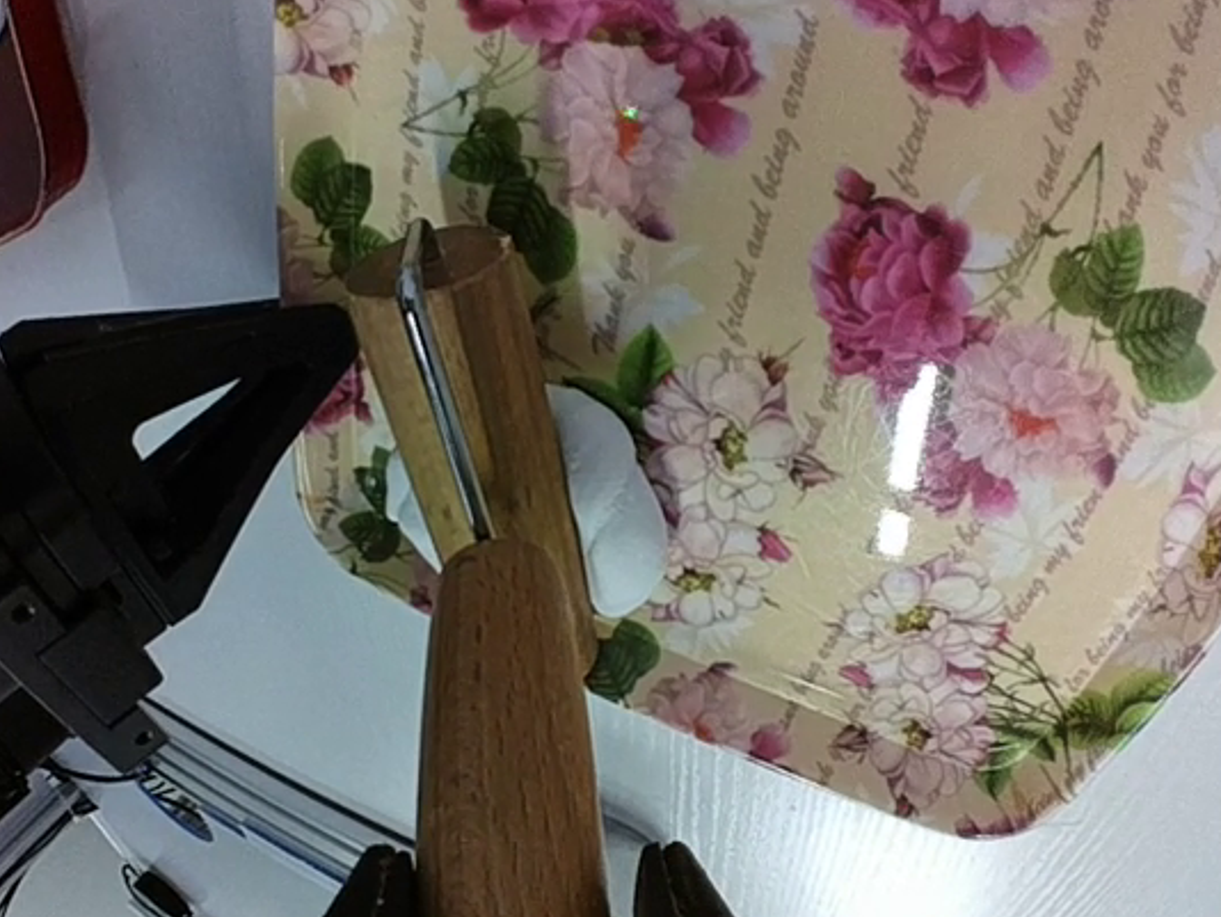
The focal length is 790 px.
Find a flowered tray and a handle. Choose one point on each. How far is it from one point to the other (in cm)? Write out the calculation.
Flowered tray: pixel (904, 218), depth ≈ 11.6 cm
Handle: pixel (511, 865), depth ≈ 8.3 cm
Gap across the image ≈ 10.8 cm
Depth gap = 11.6 - 8.3 = 3.3 cm
Total distance = √(gap across the image² + depth gap²) = √(10.8² + 3.3²) = 11.3 cm
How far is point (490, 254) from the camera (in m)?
0.13
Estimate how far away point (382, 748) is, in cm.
30.4
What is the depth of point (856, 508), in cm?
14.9
